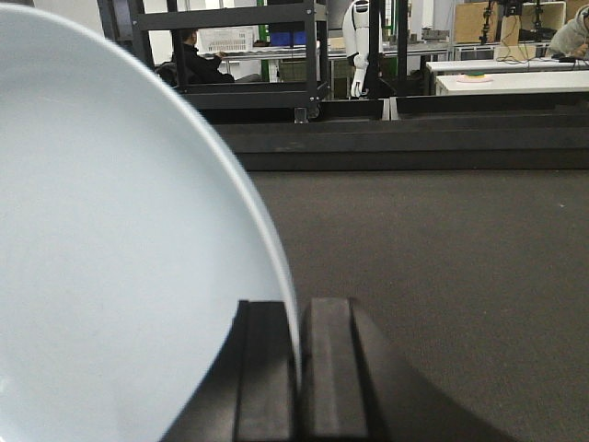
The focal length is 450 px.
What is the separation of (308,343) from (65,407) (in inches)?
4.76

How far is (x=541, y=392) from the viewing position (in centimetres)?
38.9

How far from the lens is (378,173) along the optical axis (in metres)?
0.973

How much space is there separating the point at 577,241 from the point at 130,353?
2.080 feet

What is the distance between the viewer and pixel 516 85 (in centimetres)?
211.4

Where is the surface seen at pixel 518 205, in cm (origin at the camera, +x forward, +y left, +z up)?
(74.5, -36.5, 0.0)

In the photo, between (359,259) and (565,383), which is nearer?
(565,383)

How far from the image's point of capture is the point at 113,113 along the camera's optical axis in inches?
5.58

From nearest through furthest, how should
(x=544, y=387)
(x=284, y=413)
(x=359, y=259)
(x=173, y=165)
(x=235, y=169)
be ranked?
1. (x=284, y=413)
2. (x=235, y=169)
3. (x=173, y=165)
4. (x=544, y=387)
5. (x=359, y=259)

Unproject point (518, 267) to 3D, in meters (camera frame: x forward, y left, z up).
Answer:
(0.573, -0.281, -0.077)

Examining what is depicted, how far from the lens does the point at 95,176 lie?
0.492 ft

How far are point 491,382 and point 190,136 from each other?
1.282 feet

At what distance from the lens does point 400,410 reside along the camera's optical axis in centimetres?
6.9

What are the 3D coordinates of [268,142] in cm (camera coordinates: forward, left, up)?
(102.3, 5.7, 14.3)

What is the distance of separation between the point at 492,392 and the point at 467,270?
0.208m

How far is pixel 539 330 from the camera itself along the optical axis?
463mm

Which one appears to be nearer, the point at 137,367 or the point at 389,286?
the point at 137,367

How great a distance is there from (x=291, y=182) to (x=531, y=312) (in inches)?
22.69

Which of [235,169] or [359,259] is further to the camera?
[359,259]

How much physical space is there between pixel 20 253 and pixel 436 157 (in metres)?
0.870

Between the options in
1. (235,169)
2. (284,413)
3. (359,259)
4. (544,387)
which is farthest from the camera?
(359,259)

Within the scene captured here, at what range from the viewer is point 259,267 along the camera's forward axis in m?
0.141

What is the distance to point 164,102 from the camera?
0.372ft
